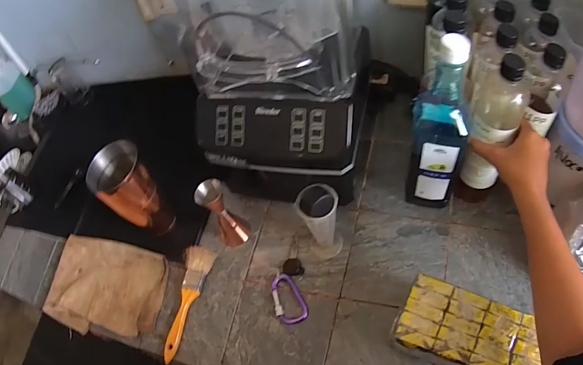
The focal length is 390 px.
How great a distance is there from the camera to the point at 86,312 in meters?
0.588

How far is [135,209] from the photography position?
22.59 inches

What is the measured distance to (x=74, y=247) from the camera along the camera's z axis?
66.1 cm

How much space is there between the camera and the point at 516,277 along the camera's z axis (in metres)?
0.501

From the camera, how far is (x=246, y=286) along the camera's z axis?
573mm

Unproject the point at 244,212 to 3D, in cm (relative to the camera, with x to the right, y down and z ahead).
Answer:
(-8.0, 5.0, 64.8)

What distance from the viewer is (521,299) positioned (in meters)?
0.480

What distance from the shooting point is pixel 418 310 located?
0.439m

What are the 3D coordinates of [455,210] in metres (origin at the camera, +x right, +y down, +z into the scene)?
(0.263, 0.040, 0.580)

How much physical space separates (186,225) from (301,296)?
0.614 meters

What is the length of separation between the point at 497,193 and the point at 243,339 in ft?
1.552

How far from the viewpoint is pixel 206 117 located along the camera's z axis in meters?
0.527

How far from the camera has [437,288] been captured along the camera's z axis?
448mm

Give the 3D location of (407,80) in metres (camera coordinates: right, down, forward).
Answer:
(0.224, -0.206, 0.718)

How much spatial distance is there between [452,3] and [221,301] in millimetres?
556
